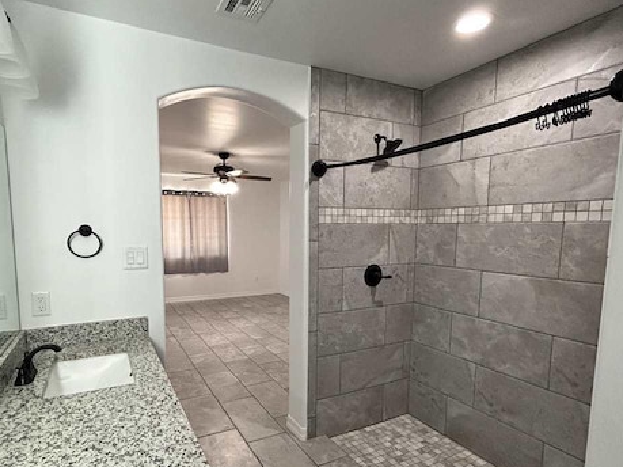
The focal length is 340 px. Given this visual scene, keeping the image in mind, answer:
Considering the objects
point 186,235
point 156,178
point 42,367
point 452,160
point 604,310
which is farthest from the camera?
point 186,235

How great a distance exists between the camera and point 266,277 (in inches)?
287

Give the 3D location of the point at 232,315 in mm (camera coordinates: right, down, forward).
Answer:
(-1302, 1355, 5315)

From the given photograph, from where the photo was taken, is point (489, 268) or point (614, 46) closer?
point (614, 46)

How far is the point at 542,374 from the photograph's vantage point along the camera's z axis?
192 cm

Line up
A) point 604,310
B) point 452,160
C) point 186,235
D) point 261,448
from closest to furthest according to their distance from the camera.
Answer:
1. point 604,310
2. point 261,448
3. point 452,160
4. point 186,235

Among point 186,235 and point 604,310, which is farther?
point 186,235

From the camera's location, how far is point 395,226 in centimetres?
252

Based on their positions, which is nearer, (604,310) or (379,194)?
(604,310)

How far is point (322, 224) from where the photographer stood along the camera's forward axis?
222 cm

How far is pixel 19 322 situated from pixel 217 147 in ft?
10.4

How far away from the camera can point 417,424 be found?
251cm

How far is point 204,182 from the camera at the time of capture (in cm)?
631

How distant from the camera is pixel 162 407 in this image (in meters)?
1.02

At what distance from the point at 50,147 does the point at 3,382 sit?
1020 mm

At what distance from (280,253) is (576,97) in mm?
6391

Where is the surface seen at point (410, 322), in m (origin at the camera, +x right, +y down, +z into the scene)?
(0.72, 0.68, 2.60)

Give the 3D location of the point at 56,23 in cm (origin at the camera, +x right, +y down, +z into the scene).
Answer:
(-115, -93, 151)

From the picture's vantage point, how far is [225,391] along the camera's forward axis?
274 centimetres

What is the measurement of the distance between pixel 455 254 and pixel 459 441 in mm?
1247

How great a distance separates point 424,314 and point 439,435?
84 cm

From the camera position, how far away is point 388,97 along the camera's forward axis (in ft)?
8.25

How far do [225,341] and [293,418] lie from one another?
79.7 inches
